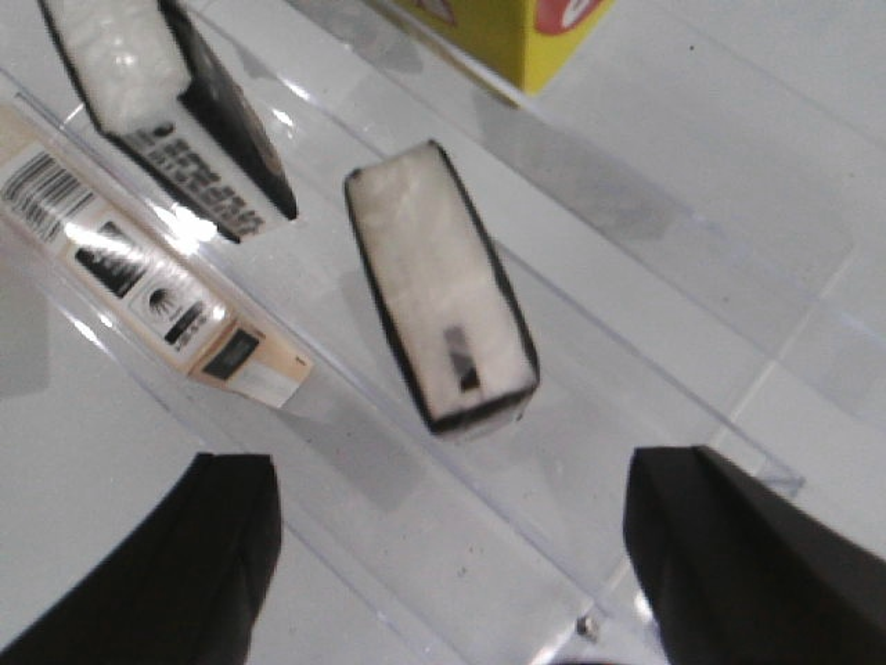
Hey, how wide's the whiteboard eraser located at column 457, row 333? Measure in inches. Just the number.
1.0
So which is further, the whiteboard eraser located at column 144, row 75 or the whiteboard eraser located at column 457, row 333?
whiteboard eraser located at column 144, row 75
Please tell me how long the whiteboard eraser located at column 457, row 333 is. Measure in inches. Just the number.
2.2
